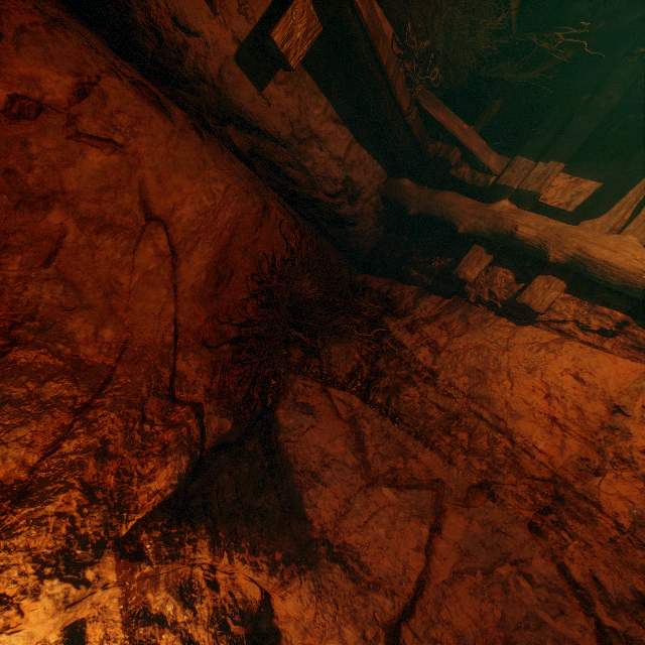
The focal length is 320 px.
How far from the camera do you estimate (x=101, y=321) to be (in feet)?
8.04

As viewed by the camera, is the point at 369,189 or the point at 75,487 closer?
the point at 75,487

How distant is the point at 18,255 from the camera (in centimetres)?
211

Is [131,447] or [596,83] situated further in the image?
[596,83]

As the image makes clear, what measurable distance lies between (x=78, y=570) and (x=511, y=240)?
184 inches

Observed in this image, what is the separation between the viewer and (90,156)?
2.24m

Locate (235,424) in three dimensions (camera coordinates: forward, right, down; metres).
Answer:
(3.64, -0.98, 1.16)

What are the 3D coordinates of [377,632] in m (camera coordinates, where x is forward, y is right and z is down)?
(2.92, 0.50, 2.81)

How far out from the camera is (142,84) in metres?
2.52

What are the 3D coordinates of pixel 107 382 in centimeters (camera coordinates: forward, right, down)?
(257, -171, 48)

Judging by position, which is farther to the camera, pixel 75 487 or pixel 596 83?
pixel 596 83

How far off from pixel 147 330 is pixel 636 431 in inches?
153

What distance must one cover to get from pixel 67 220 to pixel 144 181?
619 mm

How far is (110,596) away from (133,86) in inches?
172

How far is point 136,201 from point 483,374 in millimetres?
3413

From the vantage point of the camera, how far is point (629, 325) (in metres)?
2.55

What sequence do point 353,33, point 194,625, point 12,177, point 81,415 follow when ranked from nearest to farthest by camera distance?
point 12,177, point 81,415, point 353,33, point 194,625

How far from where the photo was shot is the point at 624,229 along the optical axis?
107 inches

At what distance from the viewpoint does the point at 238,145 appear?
3.43m

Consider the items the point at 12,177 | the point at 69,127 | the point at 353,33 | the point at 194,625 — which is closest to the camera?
the point at 12,177

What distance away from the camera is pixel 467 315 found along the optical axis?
11.6ft

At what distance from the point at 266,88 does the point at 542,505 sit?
14.3 ft

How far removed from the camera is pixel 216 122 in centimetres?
318
